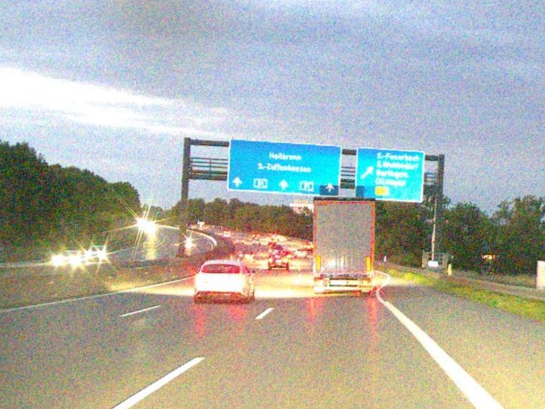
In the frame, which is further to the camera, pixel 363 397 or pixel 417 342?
pixel 417 342

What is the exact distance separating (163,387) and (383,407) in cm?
326

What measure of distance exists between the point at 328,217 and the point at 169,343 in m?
25.3

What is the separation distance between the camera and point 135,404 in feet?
40.8

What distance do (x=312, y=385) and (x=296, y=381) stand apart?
55 cm

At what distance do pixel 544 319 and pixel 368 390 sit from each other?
17.1m

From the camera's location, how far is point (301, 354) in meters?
19.0

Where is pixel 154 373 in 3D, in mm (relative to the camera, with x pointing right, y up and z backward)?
(-1598, -2200, -15734)

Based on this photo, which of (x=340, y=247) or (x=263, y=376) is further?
(x=340, y=247)

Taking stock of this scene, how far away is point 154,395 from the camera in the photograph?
1330cm

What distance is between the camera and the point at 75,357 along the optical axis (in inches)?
711

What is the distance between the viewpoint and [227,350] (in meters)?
19.6

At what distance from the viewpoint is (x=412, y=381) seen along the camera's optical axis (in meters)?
14.6

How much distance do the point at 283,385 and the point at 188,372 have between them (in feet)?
7.22

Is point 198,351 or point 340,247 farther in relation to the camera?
point 340,247

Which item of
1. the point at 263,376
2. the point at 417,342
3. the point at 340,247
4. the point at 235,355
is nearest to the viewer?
the point at 263,376

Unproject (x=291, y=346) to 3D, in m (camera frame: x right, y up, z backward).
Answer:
(0.35, -2.45, -20.74)

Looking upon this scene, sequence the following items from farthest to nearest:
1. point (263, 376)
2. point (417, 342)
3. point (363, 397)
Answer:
point (417, 342) → point (263, 376) → point (363, 397)

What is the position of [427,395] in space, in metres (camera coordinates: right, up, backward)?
(1.81, -2.13, -13.21)

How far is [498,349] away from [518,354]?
0.66 meters

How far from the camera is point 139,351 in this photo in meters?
19.5

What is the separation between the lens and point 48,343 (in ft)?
69.1

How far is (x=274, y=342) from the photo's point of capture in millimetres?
21739
